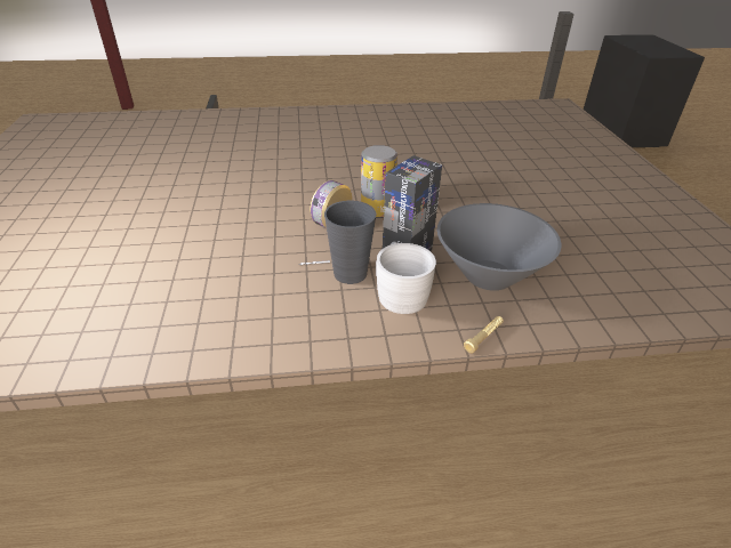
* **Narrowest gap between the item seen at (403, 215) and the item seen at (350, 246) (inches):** 1
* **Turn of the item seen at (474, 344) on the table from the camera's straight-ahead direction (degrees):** 43
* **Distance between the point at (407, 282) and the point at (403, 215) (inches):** 5
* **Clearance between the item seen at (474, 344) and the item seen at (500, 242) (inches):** 2
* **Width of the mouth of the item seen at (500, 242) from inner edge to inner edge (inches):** 7
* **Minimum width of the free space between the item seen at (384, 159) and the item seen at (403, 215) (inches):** 3
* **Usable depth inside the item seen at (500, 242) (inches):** 3
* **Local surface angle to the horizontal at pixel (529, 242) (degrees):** 56
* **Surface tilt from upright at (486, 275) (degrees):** 34
